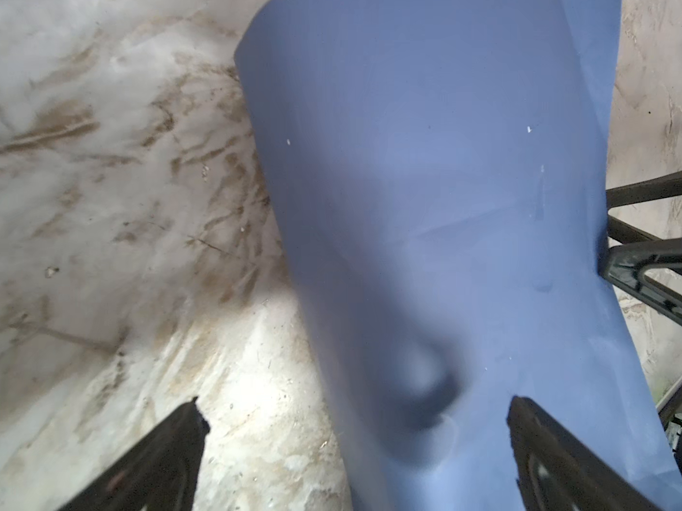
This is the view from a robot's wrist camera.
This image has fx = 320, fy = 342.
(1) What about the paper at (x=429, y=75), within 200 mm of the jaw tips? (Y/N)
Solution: Y
